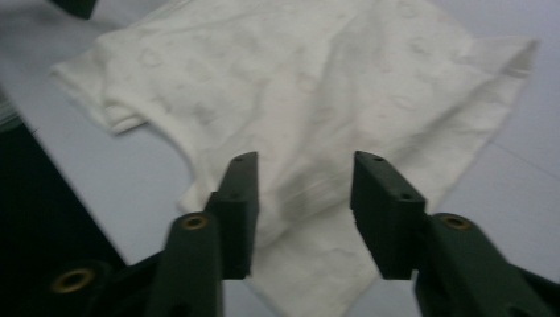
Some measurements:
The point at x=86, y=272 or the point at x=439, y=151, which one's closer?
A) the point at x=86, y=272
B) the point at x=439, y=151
A
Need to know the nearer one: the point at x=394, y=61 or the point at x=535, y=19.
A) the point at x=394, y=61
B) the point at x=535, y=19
A
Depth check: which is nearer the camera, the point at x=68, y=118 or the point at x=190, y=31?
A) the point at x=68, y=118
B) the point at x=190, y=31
A
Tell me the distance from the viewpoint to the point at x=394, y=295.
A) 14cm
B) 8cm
A
